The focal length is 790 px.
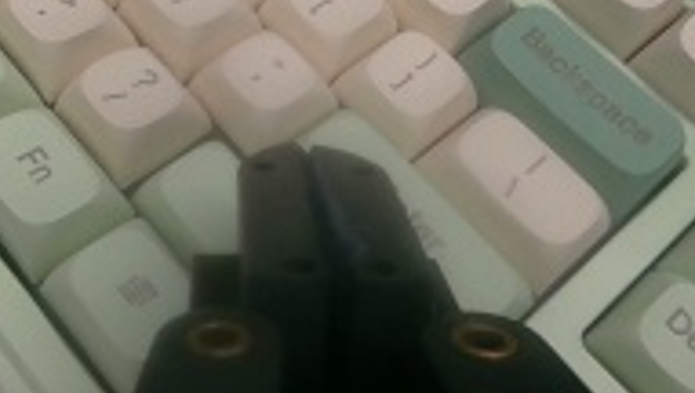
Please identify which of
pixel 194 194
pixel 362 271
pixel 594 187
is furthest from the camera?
pixel 594 187

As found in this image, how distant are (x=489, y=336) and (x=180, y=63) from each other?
0.228 feet

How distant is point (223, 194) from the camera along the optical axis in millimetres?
106

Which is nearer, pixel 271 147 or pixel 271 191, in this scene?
pixel 271 191

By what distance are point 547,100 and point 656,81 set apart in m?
0.025

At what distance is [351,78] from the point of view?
127 millimetres

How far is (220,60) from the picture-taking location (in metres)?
0.121

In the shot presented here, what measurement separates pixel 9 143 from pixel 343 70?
54 mm

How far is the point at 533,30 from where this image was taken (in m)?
0.134

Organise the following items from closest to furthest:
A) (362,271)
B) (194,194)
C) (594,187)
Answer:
1. (362,271)
2. (194,194)
3. (594,187)

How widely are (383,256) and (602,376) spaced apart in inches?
2.10

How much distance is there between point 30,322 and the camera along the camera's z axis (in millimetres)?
102

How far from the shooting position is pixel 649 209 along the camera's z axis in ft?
0.435

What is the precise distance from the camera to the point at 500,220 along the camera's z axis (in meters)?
0.121

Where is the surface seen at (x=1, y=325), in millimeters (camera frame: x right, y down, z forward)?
(-47, 18, 101)

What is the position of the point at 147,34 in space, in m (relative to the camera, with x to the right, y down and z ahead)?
(-0.032, -0.026, 0.124)

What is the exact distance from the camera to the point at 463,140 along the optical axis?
4.87 inches

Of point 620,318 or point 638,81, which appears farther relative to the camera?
point 638,81

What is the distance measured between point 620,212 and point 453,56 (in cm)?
3.6

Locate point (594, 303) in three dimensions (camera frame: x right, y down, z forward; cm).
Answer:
(3.6, 1.6, 12.3)

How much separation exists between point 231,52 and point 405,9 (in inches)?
1.27

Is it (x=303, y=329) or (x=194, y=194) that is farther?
(x=194, y=194)

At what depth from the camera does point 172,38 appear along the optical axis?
122 millimetres
